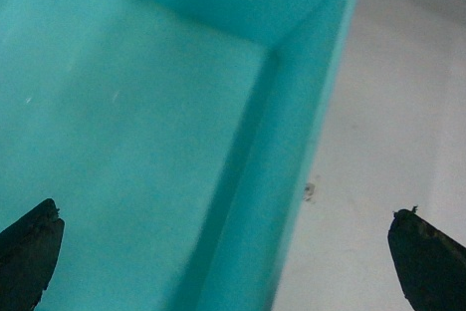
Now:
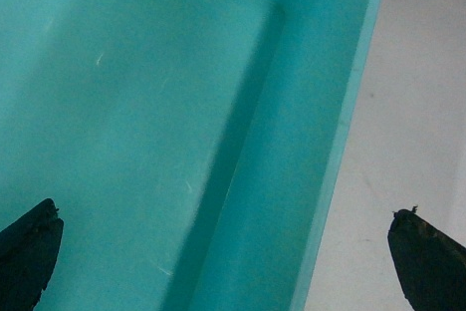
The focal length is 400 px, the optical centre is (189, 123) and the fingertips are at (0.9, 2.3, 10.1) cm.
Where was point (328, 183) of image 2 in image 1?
[299, 188]
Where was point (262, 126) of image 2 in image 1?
[260, 149]
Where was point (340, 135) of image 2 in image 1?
[310, 150]
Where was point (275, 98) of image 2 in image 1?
[270, 127]
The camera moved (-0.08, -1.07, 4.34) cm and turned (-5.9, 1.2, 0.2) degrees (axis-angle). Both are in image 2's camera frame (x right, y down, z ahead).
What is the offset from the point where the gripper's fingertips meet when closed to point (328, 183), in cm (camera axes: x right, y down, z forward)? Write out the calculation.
Match in image 1: (299, 188)
Lens distortion: small
With the camera's turn undone = (299, 188) rotated by (5.9, -1.2, -0.2) degrees = (289, 146)
Disparity in x = 289 − 328 = -39 px
Pixels from centre = 289 − 189 = 100 px
Depth = (focal length × move right − pixels from centre × move ahead) / disparity = (400 × (-0.08) − 100 × 4.34) / (-39) = (-32 − 434) / (-39) = -466 / (-39) = 11.9 cm
Right of the camera = (x − centre x) × depth / focal length = (328 − 189) × 11.9 / 400 = 4.1 cm
Down from the camera = (y − centre y) × depth / focal length = (183 − 123) × 11.9 / 400 = 1.8 cm
From the fingertips = (right, down, depth) − fingertips = (4.1, 1.8, 11.9) − (0.9, 2.3, 10.1) = (3.2, -0.5, 1.8) cm
Between the fingers? no
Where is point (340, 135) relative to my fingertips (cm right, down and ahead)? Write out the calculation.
Match in image 1: (310, 150)
Lens distortion: small
With the camera's turn undone = (310, 150) rotated by (5.9, -1.2, -0.2) degrees = (301, 108)
Disparity in x = 301 − 340 = -39 px
Pixels from centre = 301 − 189 = 112 px
Depth = (focal length × move right − pixels from centre × move ahead) / disparity = (400 × (-0.08) − 112 × 4.34) / (-39) = (-32 − 486.08) / (-39) = -518.08 / (-39) = 13.3 cm
Right of the camera = (x − centre x) × depth / focal length = (340 − 189) × 13.3 / 400 = 5.0 cm
Down from the camera = (y − centre y) × depth / focal length = (135 − 123) × 13.3 / 400 = 0.4 cm
From the fingertips = (right, down, depth) − fingertips = (5.0, 0.4, 13.3) − (0.9, 2.3, 10.1) = (4.1, -1.9, 3.2) cm
Between the fingers? no
